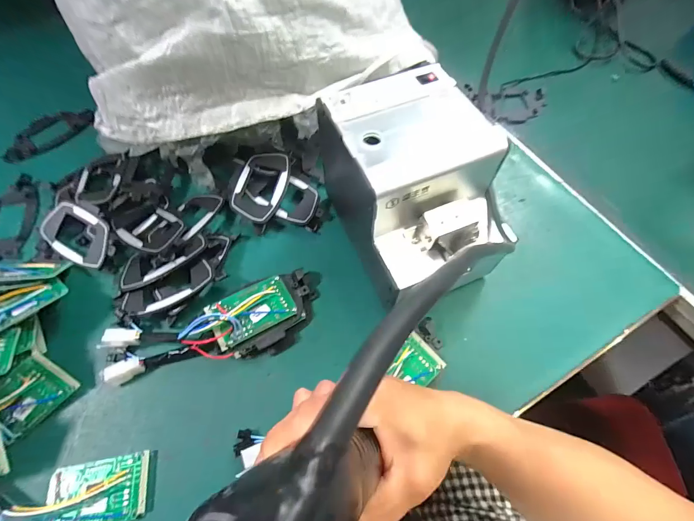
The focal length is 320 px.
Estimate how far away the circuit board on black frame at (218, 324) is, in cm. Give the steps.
Edges: (101, 372), (311, 304)
True size ~ 21.8 cm
Apparent size = sqrt((311 - 101)**2 + (372 - 304)**2) = 221 px
Distance = focal length * true size / apparent size = 320 * 21.8 / 221 = 31.6 cm
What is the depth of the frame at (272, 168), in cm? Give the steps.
Edges: (280, 153), (249, 220)
True size ~ 9.3 cm
Apparent size = sqrt((280 - 249)**2 + (220 - 153)**2) = 74 px
Distance = focal length * true size / apparent size = 320 * 9.3 / 74 = 40.2 cm
